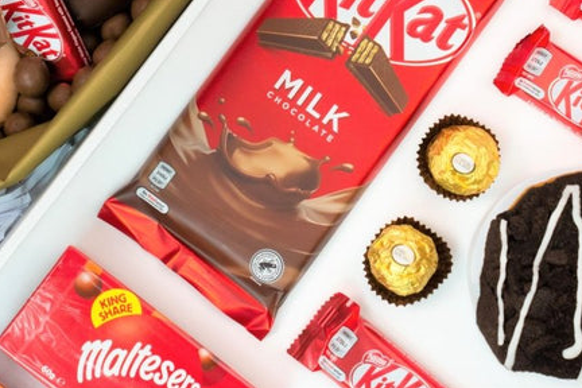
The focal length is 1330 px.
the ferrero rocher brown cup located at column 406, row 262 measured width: 0.04 m.
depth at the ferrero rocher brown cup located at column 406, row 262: 0.57 m.
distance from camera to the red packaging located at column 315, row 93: 0.60 m.
